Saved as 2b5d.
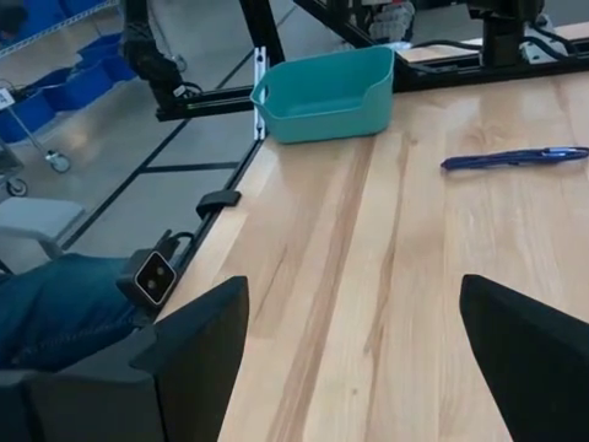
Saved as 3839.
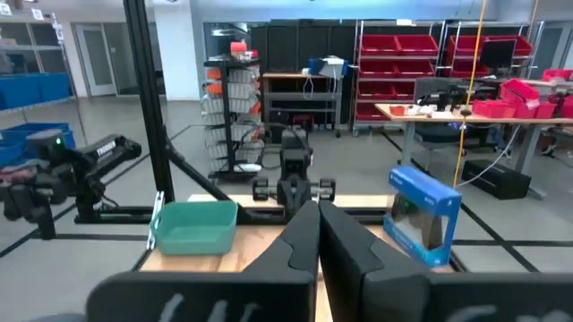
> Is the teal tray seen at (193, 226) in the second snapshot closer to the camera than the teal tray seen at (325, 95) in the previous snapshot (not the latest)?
Nope.
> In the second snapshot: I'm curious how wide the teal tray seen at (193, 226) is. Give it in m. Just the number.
0.199
